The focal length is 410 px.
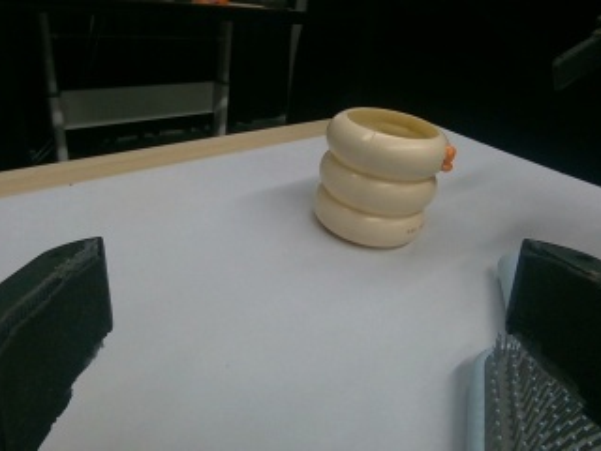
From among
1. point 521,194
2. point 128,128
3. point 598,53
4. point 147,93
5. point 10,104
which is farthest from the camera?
point 128,128

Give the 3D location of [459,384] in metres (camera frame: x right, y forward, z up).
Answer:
(0.093, 0.246, -0.094)

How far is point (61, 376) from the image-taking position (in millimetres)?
64

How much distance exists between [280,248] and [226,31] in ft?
5.488

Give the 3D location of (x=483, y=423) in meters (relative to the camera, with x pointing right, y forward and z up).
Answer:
(0.093, 0.214, -0.101)

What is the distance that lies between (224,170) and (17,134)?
3.718ft

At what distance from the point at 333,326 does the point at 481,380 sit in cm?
9.0

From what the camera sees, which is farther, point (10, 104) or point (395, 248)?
point (10, 104)

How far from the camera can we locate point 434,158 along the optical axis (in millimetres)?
320

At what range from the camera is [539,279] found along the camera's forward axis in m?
0.084

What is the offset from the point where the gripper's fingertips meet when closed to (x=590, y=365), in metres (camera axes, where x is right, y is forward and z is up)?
(0.049, -0.038, -0.018)

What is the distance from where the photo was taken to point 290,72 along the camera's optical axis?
8.346 feet

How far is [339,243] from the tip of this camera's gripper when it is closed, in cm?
24.8

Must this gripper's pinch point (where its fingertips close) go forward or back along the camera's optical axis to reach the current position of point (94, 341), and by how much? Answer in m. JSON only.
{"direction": "back", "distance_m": 0.038}

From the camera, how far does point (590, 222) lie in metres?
0.486

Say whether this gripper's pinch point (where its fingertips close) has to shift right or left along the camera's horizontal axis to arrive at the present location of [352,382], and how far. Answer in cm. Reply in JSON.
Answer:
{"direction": "right", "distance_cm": 2.6}

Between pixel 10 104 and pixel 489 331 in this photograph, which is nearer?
pixel 489 331

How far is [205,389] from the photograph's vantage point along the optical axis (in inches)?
8.21

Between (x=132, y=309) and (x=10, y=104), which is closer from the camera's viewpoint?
(x=132, y=309)

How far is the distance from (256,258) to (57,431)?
0.573ft

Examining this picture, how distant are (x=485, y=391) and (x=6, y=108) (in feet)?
4.687

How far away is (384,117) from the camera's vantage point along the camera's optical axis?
0.384 meters

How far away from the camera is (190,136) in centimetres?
217.3

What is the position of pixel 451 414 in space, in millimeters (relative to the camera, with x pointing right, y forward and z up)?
(81, 226, -102)

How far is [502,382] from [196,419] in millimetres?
163

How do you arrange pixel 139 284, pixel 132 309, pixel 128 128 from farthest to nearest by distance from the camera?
pixel 128 128
pixel 139 284
pixel 132 309

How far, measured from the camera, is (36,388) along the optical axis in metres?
0.058
